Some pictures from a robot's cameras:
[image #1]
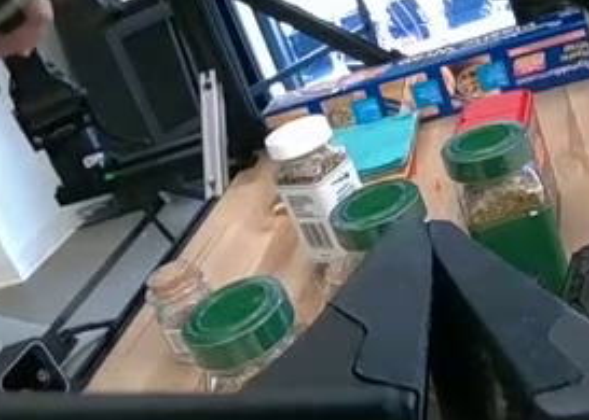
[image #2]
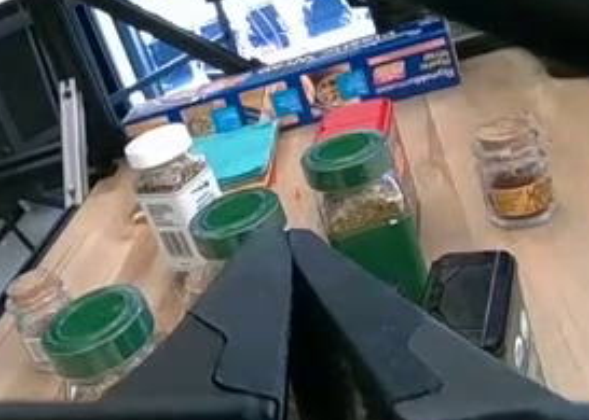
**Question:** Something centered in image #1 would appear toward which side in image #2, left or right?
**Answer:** left

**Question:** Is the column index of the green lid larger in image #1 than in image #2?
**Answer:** yes

